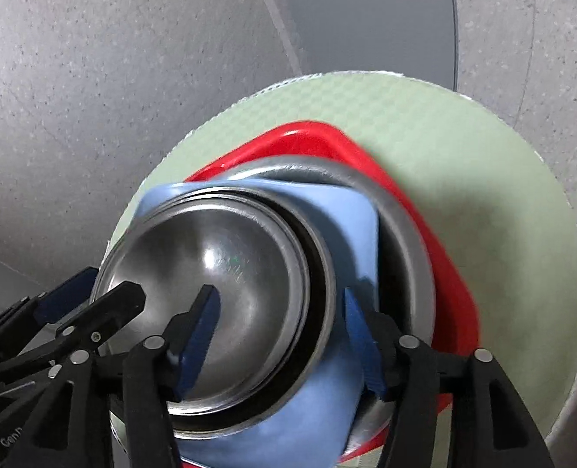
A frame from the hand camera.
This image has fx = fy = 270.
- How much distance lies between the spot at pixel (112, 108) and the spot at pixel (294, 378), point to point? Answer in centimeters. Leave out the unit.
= 115.6
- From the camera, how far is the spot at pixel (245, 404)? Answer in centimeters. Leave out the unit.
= 9.4
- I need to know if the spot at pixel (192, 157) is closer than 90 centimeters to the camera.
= yes
